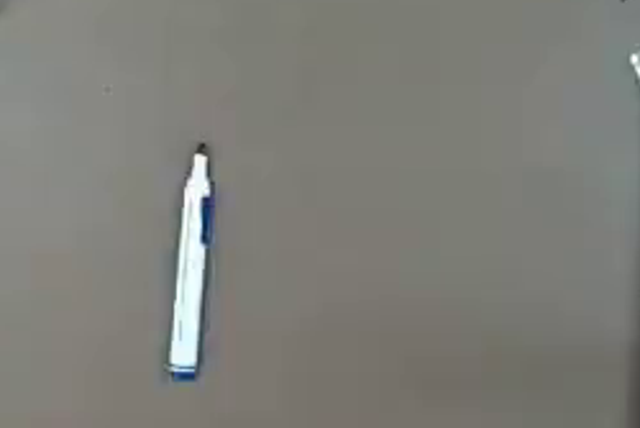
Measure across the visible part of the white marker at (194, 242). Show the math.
True size ≈ 13.7 cm
Edge pixels: (182, 378), (204, 143)
Size in pixels = √((204 - 182)² + (378 - 143)²) = 236 px
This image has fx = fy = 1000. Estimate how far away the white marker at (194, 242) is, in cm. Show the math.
Distance from the camera = focal length · true size / size in pixels = 1000 · 13.7 / 236 = 58.1 cm
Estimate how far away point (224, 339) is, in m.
0.59
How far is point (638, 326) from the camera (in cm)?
58.1
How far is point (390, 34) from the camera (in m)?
0.57
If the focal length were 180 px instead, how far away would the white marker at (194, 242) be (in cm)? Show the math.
Distance from the camera = focal length · true size / size in pixels = 180 · 13.7 / 236 = 10.4 cm
